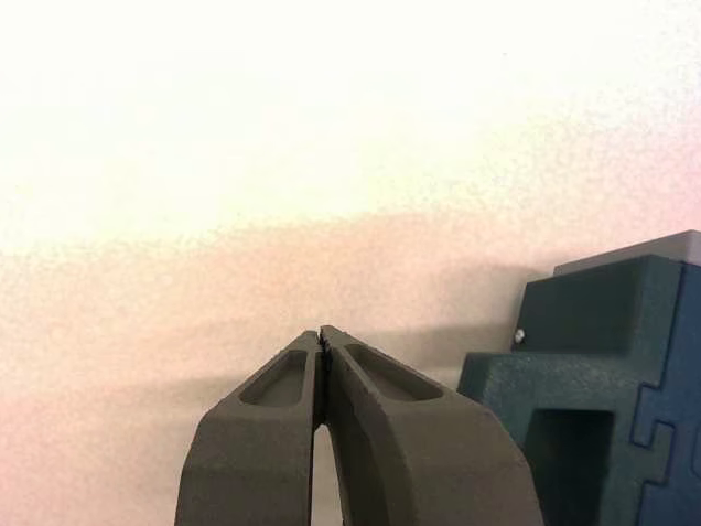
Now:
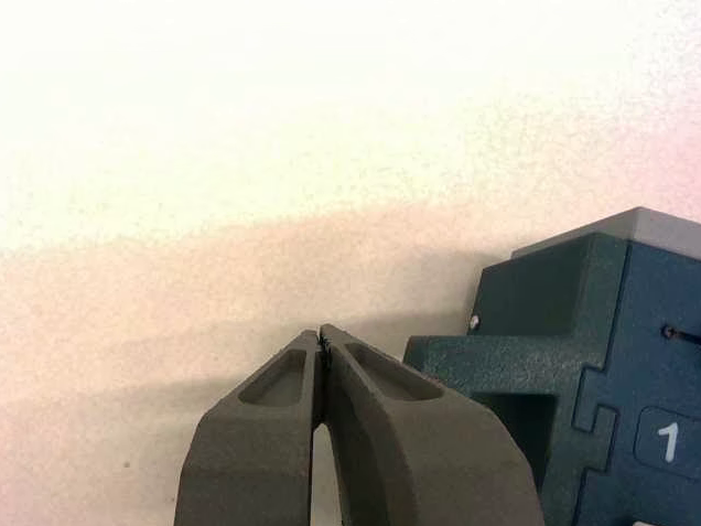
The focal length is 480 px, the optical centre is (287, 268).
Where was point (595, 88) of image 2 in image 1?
[663, 106]
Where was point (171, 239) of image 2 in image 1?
[245, 244]
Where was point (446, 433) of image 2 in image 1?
on the gripper
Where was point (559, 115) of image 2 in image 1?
[626, 131]
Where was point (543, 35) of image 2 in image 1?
[611, 53]
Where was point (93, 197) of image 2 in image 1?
[171, 202]
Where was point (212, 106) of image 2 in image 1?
[286, 117]
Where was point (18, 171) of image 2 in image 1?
[100, 176]
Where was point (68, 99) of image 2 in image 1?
[149, 108]
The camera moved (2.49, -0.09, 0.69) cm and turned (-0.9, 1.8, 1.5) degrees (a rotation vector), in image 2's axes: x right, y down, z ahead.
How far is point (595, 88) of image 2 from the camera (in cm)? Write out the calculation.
In image 1: (663, 106)
Lens distortion: small
Corrected for the turn = (663, 106) rotated by (0.9, -1.8, -1.5) degrees = (637, 92)
Parallax in x = 637 - 595 = 42 px
Pixels from centre = 637 - 287 = 350 px
Depth = (focal length * move right - pixels from centre * move ahead) / parallax = (480 * 2.49 - 350 * 0.69) / 42 = (1195.2 - 241.5) / 42 = 953.7 / 42 = 22.7 cm
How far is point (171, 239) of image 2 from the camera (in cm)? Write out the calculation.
In image 1: (245, 244)
Lens distortion: small
Corrected for the turn = (245, 244) rotated by (0.9, -1.8, -1.5) degrees = (229, 238)
Parallax in x = 229 - 171 = 58 px
Pixels from centre = 229 - 287 = -58 px
Depth = (focal length * move right - pixels from centre * move ahead) / parallax = (480 * 2.49 - (-58) * 0.69) / 58 = (1195.2 - (-40.02)) / 58 = 1235.22 / 58 = 21.3 cm
